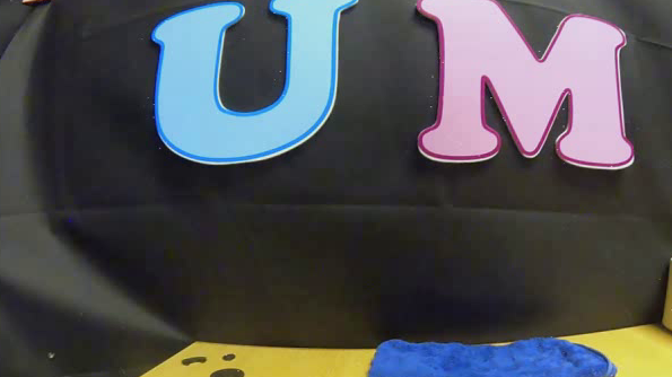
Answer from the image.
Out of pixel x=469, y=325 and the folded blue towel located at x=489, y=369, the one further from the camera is pixel x=469, y=325.
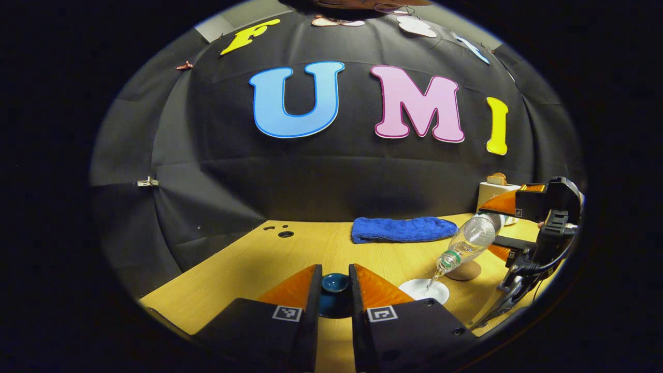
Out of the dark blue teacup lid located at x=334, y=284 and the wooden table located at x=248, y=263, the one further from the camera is the wooden table.
